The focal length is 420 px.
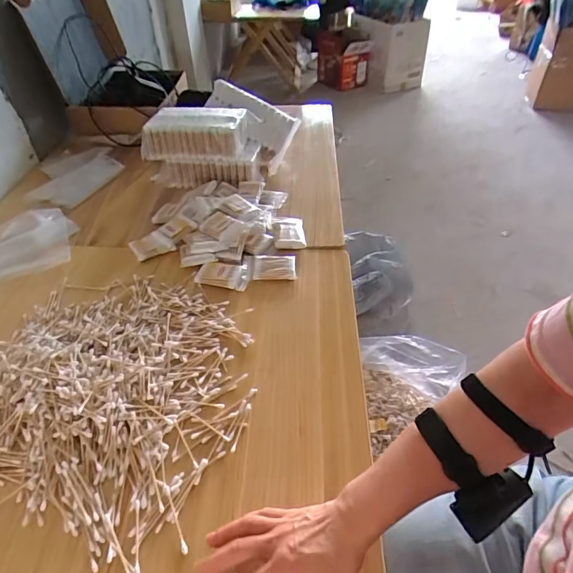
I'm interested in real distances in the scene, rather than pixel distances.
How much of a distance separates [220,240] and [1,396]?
0.433 metres

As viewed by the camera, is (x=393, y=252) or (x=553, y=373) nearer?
(x=553, y=373)

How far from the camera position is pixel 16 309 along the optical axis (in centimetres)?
75.2

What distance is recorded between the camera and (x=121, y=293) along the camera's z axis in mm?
745

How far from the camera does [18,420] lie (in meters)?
0.551

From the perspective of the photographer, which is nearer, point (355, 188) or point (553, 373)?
point (553, 373)

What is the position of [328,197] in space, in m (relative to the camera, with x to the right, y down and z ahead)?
(0.102, -0.214, 1.010)

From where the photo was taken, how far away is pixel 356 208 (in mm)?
1720

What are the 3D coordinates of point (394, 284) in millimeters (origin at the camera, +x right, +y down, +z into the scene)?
(345, -5, 1331)

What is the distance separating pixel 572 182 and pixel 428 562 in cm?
208.2

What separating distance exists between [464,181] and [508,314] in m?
0.867

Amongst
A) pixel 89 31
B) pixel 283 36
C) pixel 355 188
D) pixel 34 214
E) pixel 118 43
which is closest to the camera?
pixel 34 214

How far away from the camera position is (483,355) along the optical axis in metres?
1.256

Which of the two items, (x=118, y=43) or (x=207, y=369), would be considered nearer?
(x=207, y=369)

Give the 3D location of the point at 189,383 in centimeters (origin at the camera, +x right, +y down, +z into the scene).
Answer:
(-14.2, 14.2, 61.0)

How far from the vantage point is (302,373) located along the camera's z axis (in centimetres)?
64.7

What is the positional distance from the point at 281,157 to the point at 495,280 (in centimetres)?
91.3

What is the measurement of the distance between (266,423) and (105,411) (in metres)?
0.210

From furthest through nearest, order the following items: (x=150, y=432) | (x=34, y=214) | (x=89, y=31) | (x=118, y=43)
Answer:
(x=118, y=43), (x=89, y=31), (x=34, y=214), (x=150, y=432)

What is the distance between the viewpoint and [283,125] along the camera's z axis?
1.101 m

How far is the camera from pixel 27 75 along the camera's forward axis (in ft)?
3.609

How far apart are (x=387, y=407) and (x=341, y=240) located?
0.463 meters

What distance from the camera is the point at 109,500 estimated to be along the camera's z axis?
1.604 ft
